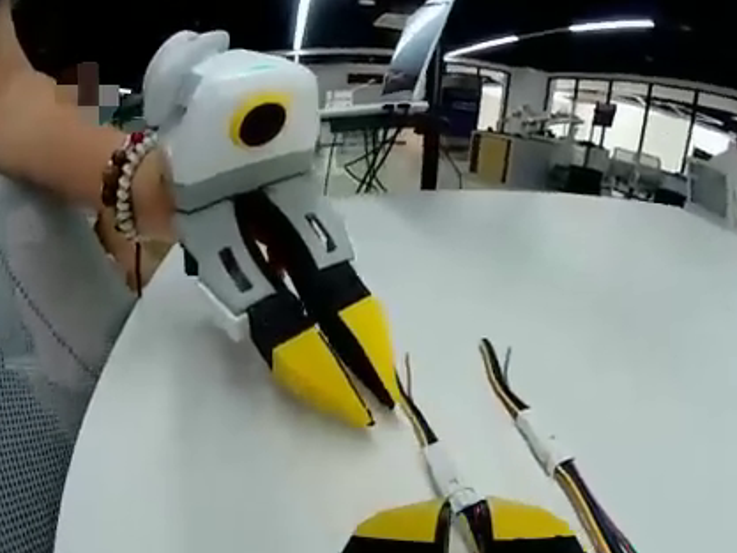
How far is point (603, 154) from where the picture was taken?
179.7 in
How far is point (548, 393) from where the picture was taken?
6.9 in
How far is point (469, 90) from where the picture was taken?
215.4 in
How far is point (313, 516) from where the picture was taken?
4.7 in
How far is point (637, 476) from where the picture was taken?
4.5 in
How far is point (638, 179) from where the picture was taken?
166.2 in
